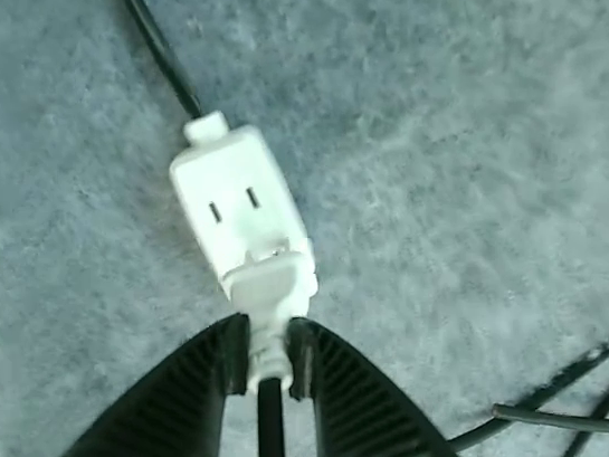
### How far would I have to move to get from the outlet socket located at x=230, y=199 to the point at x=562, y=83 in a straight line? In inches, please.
I get 4.1 in.

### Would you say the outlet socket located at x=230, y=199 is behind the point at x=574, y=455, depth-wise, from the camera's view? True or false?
False

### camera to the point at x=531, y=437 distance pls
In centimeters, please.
About 19.7 cm.

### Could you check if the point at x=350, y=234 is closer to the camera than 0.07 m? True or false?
False

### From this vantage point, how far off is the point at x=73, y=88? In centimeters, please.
Looks like 14.5 cm.

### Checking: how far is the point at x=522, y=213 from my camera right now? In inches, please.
Estimated at 6.4 in.

